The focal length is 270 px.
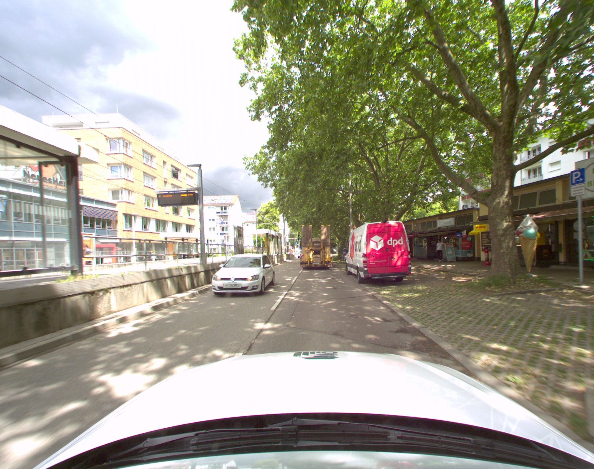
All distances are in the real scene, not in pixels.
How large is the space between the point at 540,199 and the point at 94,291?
17.9 metres

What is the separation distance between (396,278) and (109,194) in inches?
1278

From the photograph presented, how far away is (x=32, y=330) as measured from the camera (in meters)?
4.63

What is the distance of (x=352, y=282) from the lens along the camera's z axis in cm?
1230

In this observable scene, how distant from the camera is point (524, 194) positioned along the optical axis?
13.6 metres

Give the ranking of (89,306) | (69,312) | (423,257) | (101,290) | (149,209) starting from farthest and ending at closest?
1. (149,209)
2. (423,257)
3. (101,290)
4. (89,306)
5. (69,312)

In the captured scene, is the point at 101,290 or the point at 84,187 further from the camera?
the point at 84,187

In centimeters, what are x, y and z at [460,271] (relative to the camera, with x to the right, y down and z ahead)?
(811, 184, 1276)

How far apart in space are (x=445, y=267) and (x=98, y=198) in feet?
115

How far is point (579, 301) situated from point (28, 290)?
1117cm

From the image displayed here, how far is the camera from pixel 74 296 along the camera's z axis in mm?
5402

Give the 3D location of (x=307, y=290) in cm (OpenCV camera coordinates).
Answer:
(44, 212, 1004)

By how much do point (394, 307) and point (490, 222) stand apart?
512cm

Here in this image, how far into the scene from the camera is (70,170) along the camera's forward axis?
18.9 feet

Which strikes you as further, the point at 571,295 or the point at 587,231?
the point at 587,231

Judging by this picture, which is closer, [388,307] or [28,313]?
[28,313]

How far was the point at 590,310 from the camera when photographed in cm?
524

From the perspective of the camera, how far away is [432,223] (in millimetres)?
24819

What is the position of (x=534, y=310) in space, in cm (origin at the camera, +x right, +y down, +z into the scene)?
(518, 164, 547)

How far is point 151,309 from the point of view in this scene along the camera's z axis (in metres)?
7.09

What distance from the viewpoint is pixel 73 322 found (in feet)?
17.5

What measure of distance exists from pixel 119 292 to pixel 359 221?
27029mm

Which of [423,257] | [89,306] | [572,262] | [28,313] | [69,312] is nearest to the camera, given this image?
[28,313]
